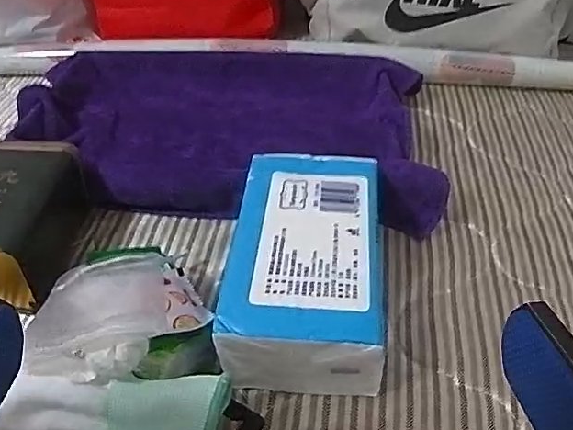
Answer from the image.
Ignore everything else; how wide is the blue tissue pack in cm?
8.9 centimeters
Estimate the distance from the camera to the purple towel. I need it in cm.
52.4 centimeters
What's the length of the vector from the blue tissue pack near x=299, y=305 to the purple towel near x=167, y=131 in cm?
27.7 centimeters
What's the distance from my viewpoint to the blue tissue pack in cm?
28.7 centimeters
